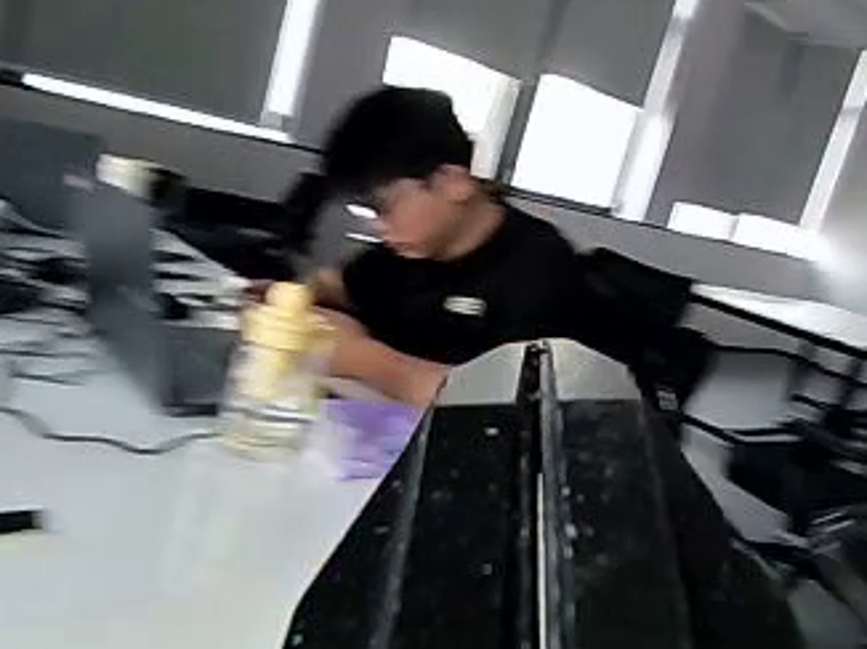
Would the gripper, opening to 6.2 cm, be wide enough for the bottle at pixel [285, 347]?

no

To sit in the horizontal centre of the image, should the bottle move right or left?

right

